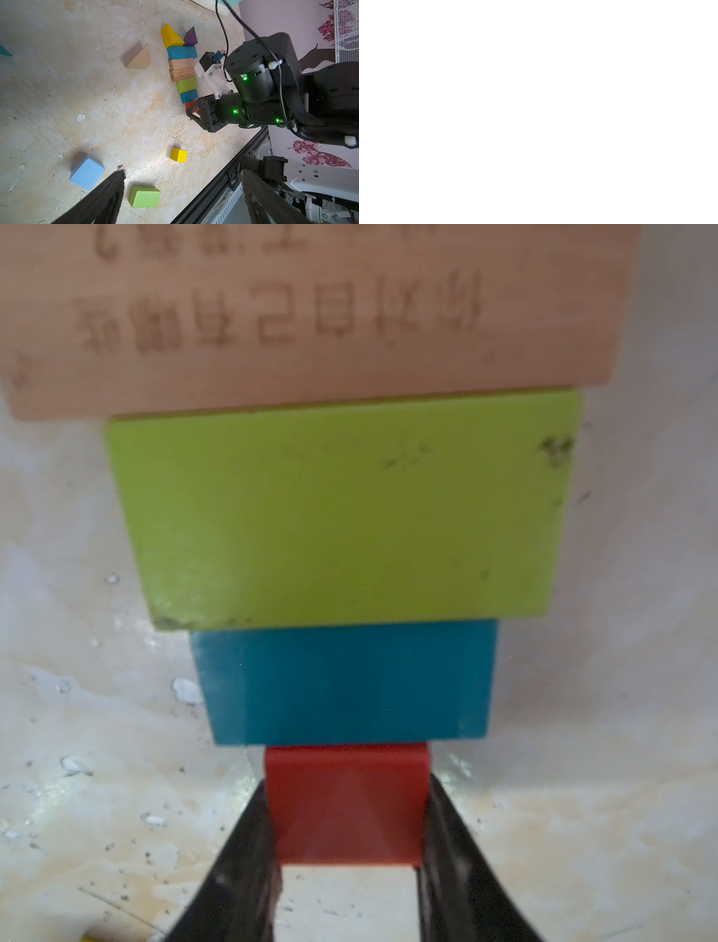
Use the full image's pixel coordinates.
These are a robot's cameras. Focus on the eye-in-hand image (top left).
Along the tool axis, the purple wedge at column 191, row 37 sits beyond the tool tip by 30.3 centimetres.
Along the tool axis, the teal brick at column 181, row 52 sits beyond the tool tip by 27.9 centimetres.
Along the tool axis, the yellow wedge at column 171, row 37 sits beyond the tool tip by 25.8 centimetres.
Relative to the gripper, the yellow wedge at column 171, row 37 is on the left.
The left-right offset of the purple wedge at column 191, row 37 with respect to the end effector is 2.8 centimetres right.
